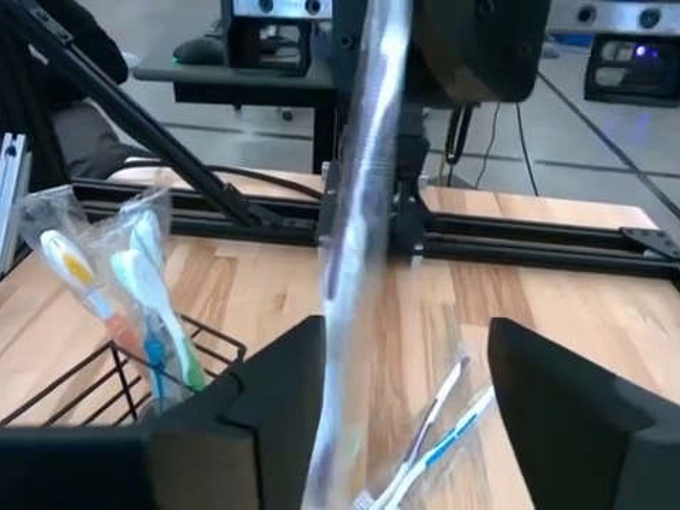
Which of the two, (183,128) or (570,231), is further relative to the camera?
(183,128)

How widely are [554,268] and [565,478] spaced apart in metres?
0.514

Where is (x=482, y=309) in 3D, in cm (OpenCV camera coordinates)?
(14.8, 5.7, 46.9)

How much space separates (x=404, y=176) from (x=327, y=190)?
0.452ft

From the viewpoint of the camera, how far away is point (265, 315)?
44.8 centimetres

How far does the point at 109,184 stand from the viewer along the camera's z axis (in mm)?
592

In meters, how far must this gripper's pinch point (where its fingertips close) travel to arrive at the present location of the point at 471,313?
0.378

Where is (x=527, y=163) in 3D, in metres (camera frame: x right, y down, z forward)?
(1.186, -0.575, 2.834)

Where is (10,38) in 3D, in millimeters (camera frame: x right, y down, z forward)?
(-295, -194, 428)

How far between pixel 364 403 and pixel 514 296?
0.721 ft

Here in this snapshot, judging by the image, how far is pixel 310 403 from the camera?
0.088m

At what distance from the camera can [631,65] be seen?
16.0 cm

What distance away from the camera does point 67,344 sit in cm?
40.5

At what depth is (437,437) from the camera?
34.2 cm

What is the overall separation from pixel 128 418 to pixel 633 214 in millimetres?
680

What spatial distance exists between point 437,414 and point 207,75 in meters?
0.724

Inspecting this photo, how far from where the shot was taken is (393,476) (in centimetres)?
31.7

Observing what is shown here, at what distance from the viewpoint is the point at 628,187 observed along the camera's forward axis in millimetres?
2721

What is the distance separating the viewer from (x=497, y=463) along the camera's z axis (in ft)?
1.090

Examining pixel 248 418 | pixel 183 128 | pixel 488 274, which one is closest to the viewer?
pixel 248 418

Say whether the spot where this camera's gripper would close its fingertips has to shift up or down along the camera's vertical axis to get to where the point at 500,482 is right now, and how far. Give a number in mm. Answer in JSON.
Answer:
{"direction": "down", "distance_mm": 144}

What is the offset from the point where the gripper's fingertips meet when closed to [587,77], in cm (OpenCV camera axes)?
(7.7, -8.6, 5.9)

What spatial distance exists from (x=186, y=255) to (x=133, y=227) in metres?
0.317

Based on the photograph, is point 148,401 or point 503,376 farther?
point 148,401

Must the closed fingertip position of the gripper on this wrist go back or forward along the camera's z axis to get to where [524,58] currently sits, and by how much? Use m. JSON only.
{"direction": "forward", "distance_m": 0.042}

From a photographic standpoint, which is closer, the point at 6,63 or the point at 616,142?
the point at 6,63

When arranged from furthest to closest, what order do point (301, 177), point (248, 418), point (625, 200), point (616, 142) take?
point (616, 142)
point (625, 200)
point (301, 177)
point (248, 418)
